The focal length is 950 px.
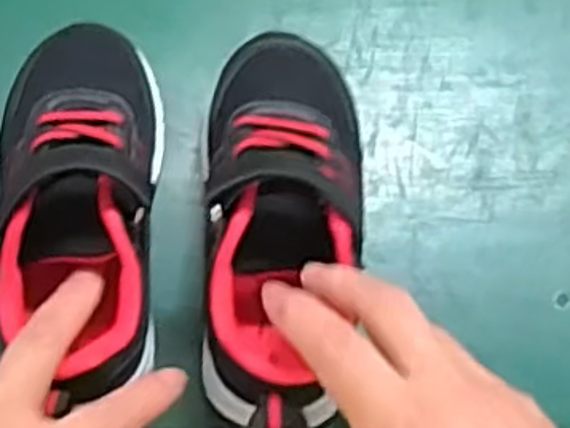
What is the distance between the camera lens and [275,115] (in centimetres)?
40.5

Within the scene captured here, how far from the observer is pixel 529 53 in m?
0.483

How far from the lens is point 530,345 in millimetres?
432

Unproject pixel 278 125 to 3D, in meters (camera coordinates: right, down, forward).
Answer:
(-0.003, -0.037, 0.401)

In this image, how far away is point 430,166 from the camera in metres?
0.457

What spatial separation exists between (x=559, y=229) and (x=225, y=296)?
0.556ft

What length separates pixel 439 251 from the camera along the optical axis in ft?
1.455

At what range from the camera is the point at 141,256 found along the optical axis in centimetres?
37.1

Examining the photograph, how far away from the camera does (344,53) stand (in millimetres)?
471

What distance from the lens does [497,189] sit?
17.98 inches

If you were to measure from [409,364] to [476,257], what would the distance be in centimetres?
13.3

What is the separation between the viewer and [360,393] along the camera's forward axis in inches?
12.43

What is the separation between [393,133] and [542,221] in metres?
0.078

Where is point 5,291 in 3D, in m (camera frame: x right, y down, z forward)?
(-0.108, 0.030, 0.366)

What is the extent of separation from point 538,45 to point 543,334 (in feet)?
0.480

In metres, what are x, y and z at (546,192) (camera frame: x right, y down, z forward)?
(0.121, -0.011, 0.457)

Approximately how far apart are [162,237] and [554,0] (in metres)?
0.237
